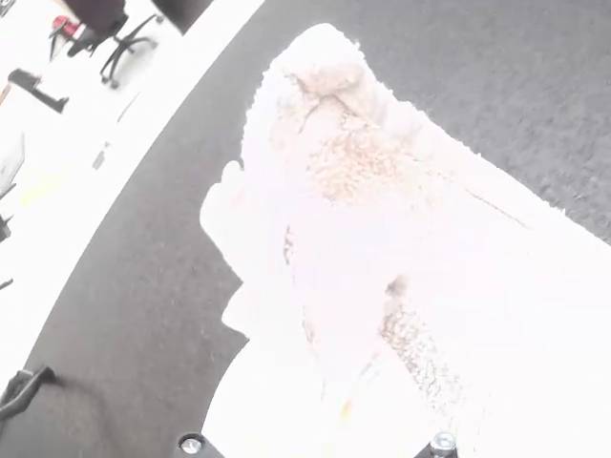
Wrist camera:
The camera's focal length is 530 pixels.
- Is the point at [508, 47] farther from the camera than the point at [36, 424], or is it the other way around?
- the point at [36, 424]
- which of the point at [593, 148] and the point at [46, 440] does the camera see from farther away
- the point at [46, 440]
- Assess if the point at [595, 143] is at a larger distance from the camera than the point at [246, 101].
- no
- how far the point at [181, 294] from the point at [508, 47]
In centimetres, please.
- roughly 29.7 cm
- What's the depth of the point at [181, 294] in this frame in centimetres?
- roughly 39.0 cm
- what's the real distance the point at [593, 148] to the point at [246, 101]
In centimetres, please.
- roughly 32.3 cm
